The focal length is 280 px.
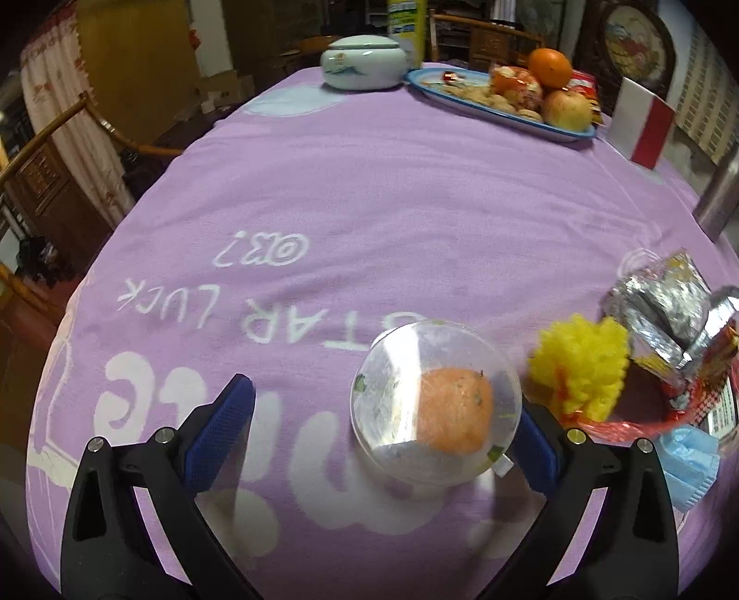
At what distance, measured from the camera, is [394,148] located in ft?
0.741

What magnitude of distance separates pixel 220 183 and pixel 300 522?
241 mm

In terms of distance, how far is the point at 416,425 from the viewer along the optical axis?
0.255 feet

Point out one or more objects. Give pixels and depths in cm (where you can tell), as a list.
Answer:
- yellow pom-pom (580, 365): 8.0 cm
- purple tablecloth (370, 208): 17.8 cm
- foil wrapper (665, 309)
- blue face mask (693, 457)

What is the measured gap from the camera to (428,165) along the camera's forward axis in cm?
20.8

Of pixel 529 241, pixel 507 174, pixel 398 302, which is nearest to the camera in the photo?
pixel 398 302

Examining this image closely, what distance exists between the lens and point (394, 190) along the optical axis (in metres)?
0.189

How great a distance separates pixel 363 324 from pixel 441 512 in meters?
0.090

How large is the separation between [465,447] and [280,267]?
126mm

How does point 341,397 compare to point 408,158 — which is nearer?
point 341,397

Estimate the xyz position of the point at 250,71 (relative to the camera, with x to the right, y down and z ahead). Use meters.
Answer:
(-0.861, -1.618, 1.426)

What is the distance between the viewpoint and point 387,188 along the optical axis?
0.624ft

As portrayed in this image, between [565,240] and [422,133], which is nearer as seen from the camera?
[565,240]

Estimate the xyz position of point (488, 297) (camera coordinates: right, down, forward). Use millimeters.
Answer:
(61, 1, 138)

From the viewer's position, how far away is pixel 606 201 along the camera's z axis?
194mm

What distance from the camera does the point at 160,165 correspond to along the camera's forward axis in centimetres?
60.3

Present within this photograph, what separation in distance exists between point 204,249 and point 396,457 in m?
0.164

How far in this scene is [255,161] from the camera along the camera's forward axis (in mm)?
221
